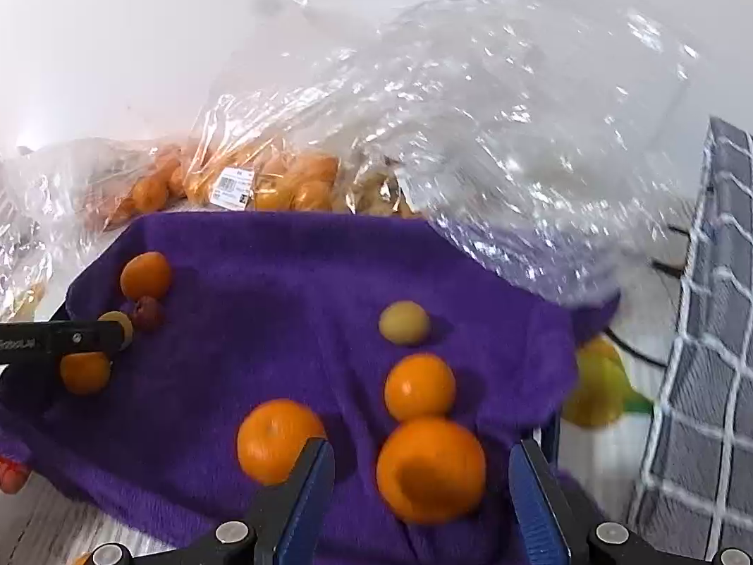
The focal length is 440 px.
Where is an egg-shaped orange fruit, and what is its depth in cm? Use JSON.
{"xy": [419, 385], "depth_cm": 18.9}
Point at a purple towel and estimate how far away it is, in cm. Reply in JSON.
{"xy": [273, 305], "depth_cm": 26.5}
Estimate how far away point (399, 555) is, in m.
0.16
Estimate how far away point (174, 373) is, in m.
0.23
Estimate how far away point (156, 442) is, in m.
0.20
